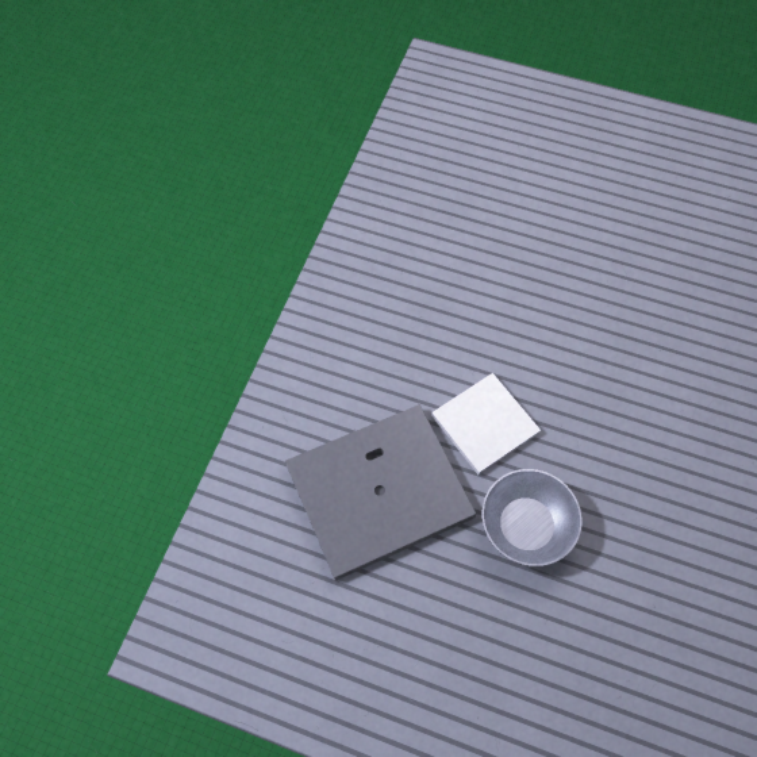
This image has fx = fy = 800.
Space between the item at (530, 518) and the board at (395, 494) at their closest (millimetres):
8
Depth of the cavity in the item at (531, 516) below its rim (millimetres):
24
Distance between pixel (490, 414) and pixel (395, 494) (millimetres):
119
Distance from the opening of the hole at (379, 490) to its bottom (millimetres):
5
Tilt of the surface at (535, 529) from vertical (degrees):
90
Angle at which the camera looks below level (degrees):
64
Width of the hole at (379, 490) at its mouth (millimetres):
10
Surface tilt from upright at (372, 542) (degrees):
90
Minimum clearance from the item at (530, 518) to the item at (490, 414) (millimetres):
24
